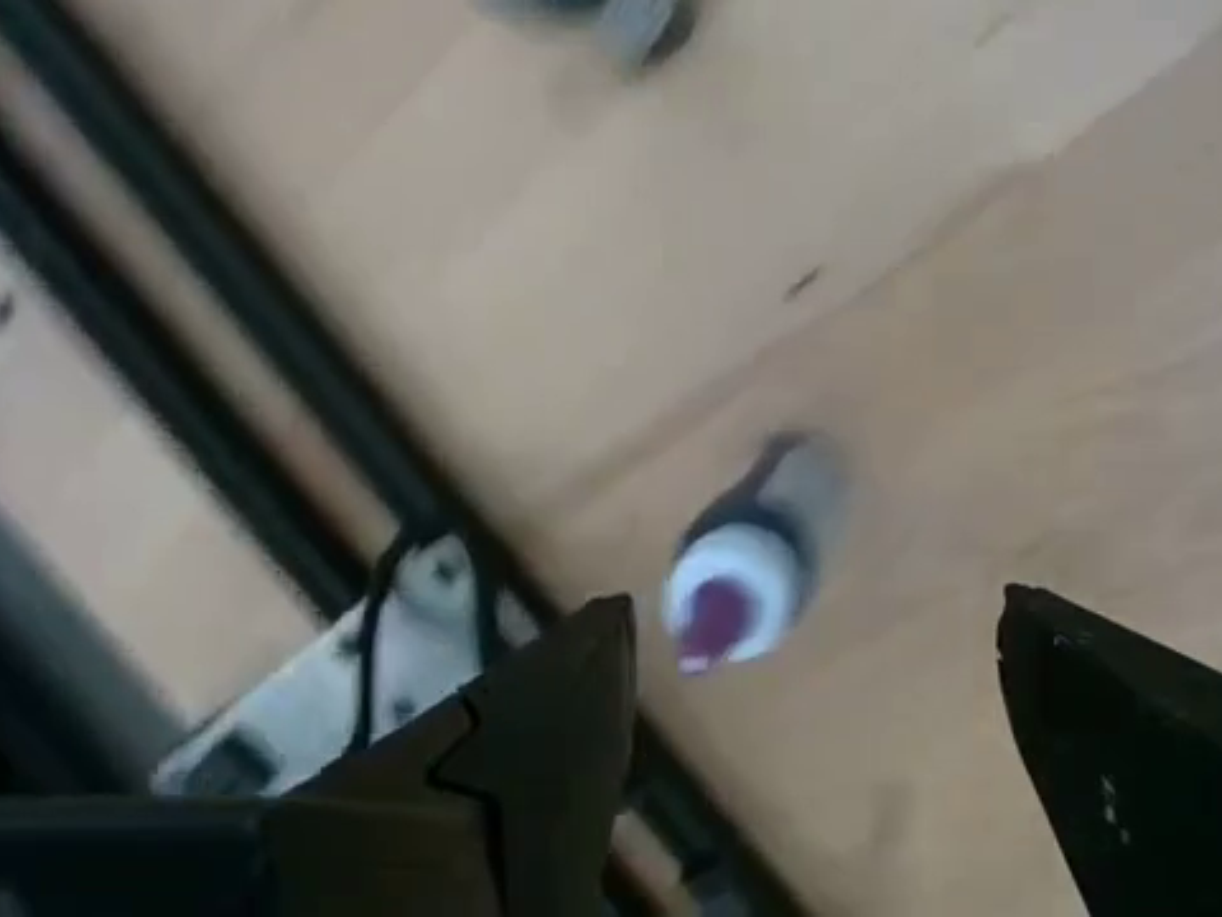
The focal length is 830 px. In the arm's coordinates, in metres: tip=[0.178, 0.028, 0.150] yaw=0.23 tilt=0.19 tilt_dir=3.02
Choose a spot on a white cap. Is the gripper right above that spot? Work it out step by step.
White cap: pixel (742, 559)
Where the gripper would land: (857, 383)
Error right in the image ≈ -0.022 m
Error up in the image ≈ -0.022 m
Image right, in the arm's axes = (cos(yaw), sin(yaw)) = (cos(0.23), sin(0.23)) = (0.974, 0.228)
Image up, in the arm's axes = (-sin(yaw), cos(yaw)) = (-0.228, 0.974)
Move = error right * image right + error up * image up = -0.022 * (0.974, 0.228) + (-0.022) * (-0.228, 0.974) = (-0.016, -0.026) m
Target = tip + move = (0.178, 0.028) + (-0.016, -0.026) = (0.162, 0.002) m
Distance to move = sqrt((-0.016)^2 + (-0.026)^2) = 0.031 m
Lined up (within 0.02 m)? 0.031 >= 0.02, so no
